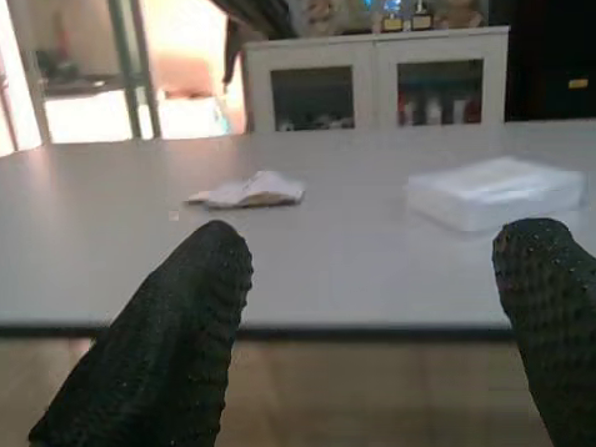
<question>Determine whether the white plastic container @ [494, 189] is located at a distance greater than 0.6 m from the camera.</question>
<answer>no</answer>
<question>What's the camera's distance to the white cabinet @ [379, 81]? Tell me briefly.</question>
<answer>Approximately 1.236 m.</answer>
<question>Give the depth of the crumpled tissue @ [248, 191] relative to the camera. Tell me briefly.</question>
<answer>Its depth is about 0.561 m.</answer>
<question>I need to know: is the spot at pixel [510, 182] over 0.19 m from the camera?</question>
<answer>yes</answer>
